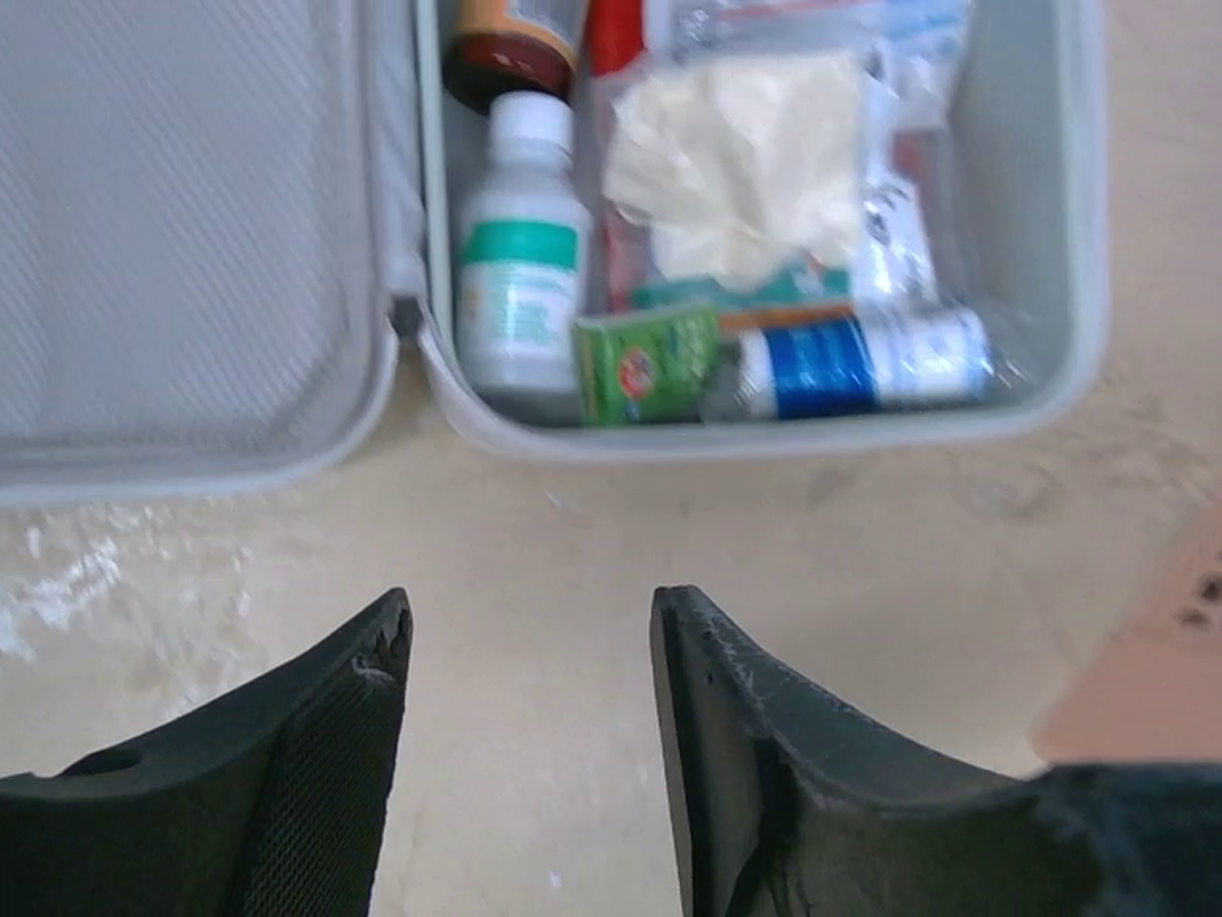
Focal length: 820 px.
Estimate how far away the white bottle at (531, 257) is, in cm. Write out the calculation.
Actual size ≈ 4.1 cm
Opposite edges: (463, 253), (587, 261)
Size in the image = √((587 - 463)² + (261 - 253)²) = 124 px
Depth = focal length × actual size / size in the image = 820 × 4.1 / 124 = 27.1 cm
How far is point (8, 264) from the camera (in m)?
0.23
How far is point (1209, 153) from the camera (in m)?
0.38
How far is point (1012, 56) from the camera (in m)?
0.29
